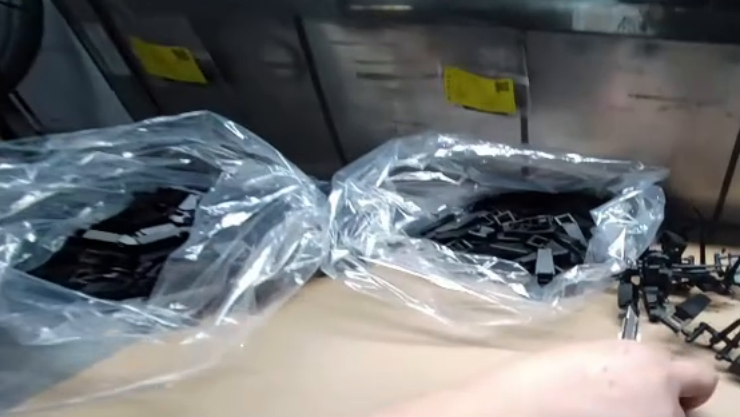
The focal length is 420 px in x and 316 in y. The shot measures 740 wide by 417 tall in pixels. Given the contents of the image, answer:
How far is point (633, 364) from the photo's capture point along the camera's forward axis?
15.0 centimetres

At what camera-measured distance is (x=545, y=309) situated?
0.290m

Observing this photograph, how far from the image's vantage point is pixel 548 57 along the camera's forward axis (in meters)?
0.499

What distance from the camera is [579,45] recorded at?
1.542 feet

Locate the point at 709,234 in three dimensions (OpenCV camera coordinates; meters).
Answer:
(0.424, 0.027, 0.464)

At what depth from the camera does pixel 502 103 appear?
0.516 m

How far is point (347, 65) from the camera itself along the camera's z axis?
2.145 feet

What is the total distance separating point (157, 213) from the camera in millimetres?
573

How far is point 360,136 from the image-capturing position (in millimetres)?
695

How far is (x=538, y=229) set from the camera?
41.7 centimetres
